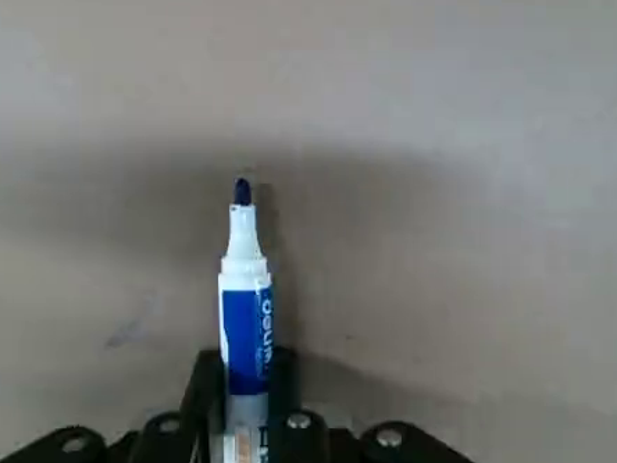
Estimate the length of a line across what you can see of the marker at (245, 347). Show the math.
Actual span: about 1.3 cm
Edge pixels: (221, 348), (271, 347)
Apparent span = sqrt((271 - 221)^2 + (348 - 347)^2) = 50 px
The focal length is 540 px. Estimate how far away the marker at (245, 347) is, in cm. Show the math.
Distance = focal length * actual span / apparent span = 540 * 1.3 / 50 = 14.0 cm
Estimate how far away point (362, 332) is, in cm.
15.4
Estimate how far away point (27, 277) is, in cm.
16.9
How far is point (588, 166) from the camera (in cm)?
14.3
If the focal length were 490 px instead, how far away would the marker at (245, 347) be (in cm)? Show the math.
Distance = focal length * actual span / apparent span = 490 * 1.3 / 50 = 12.7 cm
